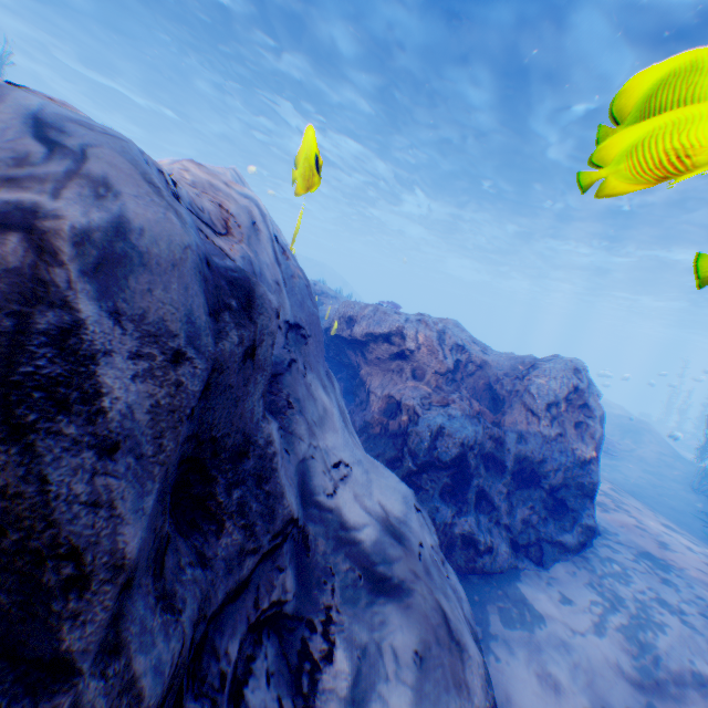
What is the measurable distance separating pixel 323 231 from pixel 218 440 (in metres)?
62.2

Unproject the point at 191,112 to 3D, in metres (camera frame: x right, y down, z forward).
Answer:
(-11.61, -17.32, 25.36)

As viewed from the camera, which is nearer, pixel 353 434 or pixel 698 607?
pixel 353 434

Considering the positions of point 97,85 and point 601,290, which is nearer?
point 97,85

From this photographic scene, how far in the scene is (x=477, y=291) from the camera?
76188mm

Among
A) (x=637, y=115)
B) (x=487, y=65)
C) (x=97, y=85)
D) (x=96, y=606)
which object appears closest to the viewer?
(x=96, y=606)

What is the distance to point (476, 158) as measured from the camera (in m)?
19.4

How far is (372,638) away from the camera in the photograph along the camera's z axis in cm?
238

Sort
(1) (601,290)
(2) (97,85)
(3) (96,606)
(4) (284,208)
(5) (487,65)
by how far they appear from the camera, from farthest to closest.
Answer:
1. (4) (284,208)
2. (1) (601,290)
3. (2) (97,85)
4. (5) (487,65)
5. (3) (96,606)

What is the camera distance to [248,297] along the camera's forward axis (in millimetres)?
2025

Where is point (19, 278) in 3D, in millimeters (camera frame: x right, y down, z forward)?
(-1120, -254, 1185)

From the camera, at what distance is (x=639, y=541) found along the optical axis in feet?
20.7

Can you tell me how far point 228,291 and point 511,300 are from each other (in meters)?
79.5

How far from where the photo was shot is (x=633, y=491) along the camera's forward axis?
11906 millimetres

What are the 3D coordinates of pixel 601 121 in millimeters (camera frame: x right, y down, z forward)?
(9478, -8927, 13570)

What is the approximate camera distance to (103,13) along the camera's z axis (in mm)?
16656

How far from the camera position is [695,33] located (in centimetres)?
930

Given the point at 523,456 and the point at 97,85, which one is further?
the point at 97,85

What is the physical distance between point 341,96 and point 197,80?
30.6 ft

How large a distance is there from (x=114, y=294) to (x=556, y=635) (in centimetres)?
572

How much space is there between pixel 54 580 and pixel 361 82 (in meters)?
19.6

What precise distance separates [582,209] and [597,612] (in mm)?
23518

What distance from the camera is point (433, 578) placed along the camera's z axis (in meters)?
2.97
